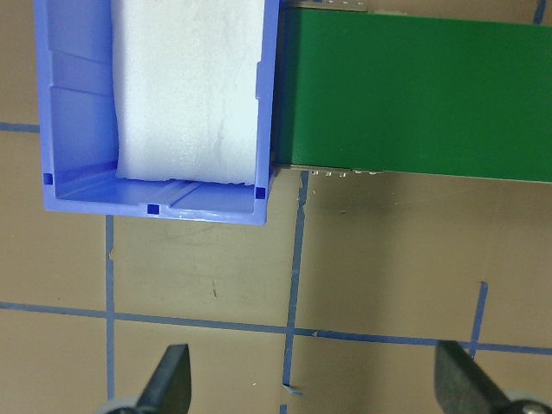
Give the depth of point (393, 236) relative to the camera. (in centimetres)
49.9 cm.
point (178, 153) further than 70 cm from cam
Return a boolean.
False
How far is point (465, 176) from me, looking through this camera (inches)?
16.0 in.
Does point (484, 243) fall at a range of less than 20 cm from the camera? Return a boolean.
False
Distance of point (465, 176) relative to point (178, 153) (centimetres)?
30.6 cm.
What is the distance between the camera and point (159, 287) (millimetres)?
527 mm.
